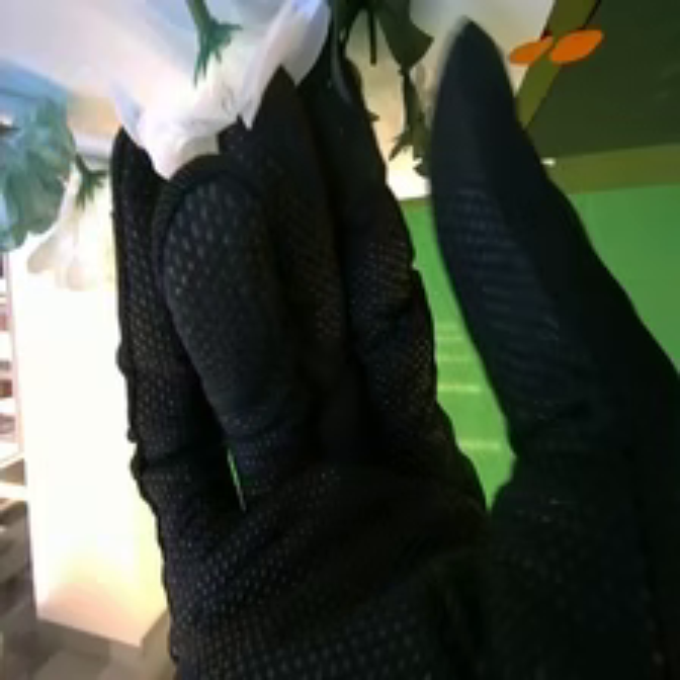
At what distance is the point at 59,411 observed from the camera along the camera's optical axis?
2475 millimetres

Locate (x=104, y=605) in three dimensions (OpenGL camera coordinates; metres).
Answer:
(-1.753, -1.110, -2.497)

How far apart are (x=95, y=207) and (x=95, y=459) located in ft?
9.356

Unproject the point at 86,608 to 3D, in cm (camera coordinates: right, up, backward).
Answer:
(-190.6, -113.3, -252.2)

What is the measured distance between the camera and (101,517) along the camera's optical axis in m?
2.456

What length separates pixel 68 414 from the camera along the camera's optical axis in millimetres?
2462

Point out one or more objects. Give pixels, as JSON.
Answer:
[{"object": "white flower", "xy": [198, 113]}]

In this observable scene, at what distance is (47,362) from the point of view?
2475mm

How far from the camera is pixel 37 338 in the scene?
2479 millimetres

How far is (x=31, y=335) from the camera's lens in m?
2.486

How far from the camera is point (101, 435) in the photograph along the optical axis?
2428mm

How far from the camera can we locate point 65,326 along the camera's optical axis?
244.1cm
